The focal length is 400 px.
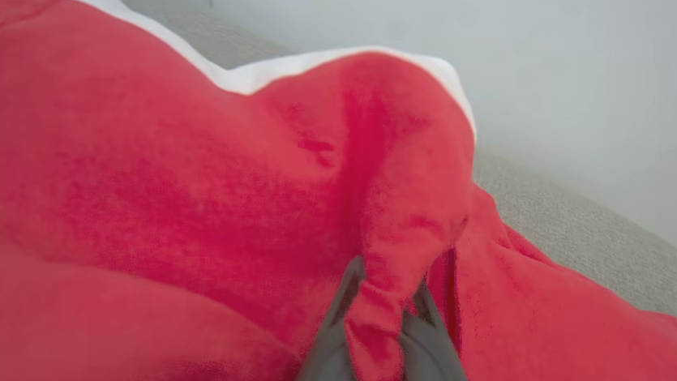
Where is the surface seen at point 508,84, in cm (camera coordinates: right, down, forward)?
(15.5, -9.7, 36.4)

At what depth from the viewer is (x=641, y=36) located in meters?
0.295

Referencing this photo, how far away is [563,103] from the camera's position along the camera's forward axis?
13.84 inches

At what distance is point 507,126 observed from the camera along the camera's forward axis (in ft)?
1.274

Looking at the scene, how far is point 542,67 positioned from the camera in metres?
0.342

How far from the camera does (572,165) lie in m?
0.384

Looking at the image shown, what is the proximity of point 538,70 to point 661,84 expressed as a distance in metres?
0.099

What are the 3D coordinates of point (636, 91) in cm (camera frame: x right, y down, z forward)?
(25.0, -8.6, 31.9)

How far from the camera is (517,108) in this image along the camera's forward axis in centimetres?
37.3

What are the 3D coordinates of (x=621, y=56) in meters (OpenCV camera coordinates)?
(0.227, -0.110, 0.310)

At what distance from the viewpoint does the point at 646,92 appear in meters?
0.316

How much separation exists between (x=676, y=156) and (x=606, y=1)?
16.0 cm

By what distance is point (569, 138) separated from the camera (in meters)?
0.368

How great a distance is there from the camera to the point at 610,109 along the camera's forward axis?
337 millimetres

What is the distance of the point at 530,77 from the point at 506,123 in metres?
0.050

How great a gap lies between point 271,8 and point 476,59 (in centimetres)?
20.0

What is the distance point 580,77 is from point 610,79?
25 millimetres
